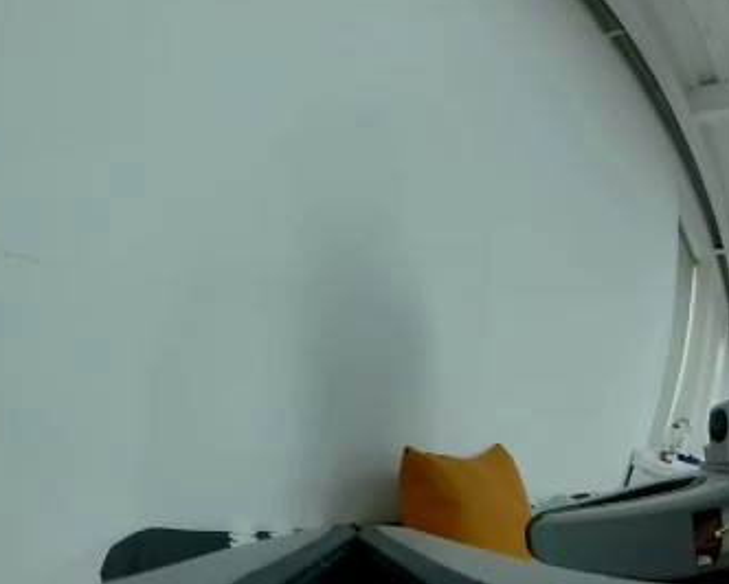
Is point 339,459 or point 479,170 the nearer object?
point 339,459

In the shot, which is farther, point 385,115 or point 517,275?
point 517,275

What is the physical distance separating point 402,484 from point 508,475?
0.875 feet

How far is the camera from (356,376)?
549 mm

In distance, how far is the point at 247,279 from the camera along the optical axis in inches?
18.60

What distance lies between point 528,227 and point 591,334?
461 mm

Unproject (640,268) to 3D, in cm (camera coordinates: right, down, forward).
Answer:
(115.7, -14.9, 120.2)

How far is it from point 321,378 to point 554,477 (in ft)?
2.85

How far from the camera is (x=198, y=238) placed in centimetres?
44.3

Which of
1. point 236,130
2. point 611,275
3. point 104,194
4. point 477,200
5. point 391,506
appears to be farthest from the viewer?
point 611,275

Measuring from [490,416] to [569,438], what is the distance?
1.445ft

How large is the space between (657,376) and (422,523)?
66.99 inches

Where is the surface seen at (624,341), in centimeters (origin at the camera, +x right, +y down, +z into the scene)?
(100.9, 14.7, 109.7)

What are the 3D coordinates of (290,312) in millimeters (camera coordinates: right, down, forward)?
(-112, 30, 501)

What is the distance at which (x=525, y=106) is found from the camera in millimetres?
833

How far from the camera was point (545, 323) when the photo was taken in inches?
32.23

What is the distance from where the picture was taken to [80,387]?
34.5 centimetres

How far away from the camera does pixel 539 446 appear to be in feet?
2.65

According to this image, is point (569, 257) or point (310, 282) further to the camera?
point (569, 257)

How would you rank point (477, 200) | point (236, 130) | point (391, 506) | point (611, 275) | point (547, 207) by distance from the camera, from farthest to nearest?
point (611, 275) → point (547, 207) → point (477, 200) → point (391, 506) → point (236, 130)

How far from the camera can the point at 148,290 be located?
1.326 feet

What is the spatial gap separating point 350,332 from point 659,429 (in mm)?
1835

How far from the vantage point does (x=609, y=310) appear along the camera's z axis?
102.1cm
